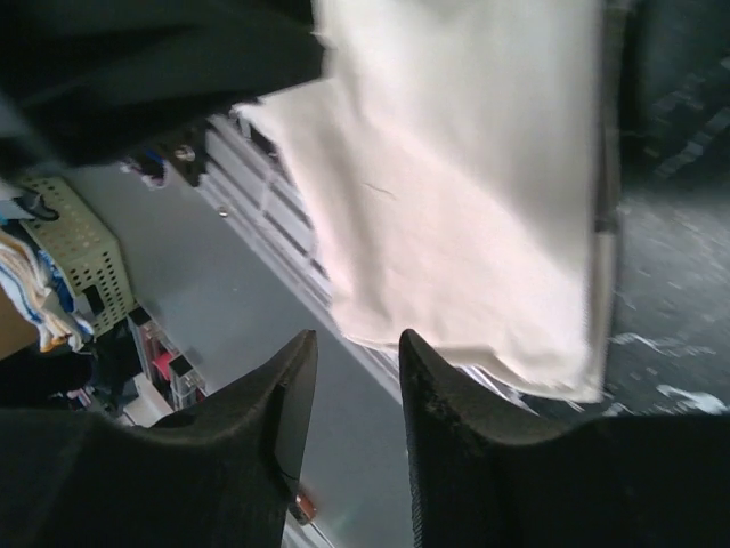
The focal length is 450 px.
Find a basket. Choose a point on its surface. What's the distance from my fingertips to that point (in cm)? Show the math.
Where the fingertips would meet: at (358, 338), depth ≈ 14.9 cm
Basket: at (82, 248), depth ≈ 60.5 cm
Ahead = object depth - fingertip depth = 60.5 - 14.9 = 45.6 cm
Right of the fingertips ≈ -38.4 cm
Down from the fingertips ≈ -6.1 cm
Total distance = √(ahead² + right² + down²) = √(45.6² + (-38.4)² + (-6.1)²) = 59.9 cm
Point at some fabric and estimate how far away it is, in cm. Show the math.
Pixel: (441, 148)
Opposite edges: (305, 201), (595, 199)
Size in pixels = √((595 - 305)² + (201 - 199)²) = 290 px
True size ≈ 12.0 cm
Depth = focal length × true size / size in pixels = 450 × 12.0 / 290 = 18.6 cm
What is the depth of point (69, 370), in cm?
241.8
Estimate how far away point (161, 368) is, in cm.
79.2
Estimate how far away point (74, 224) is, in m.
0.61
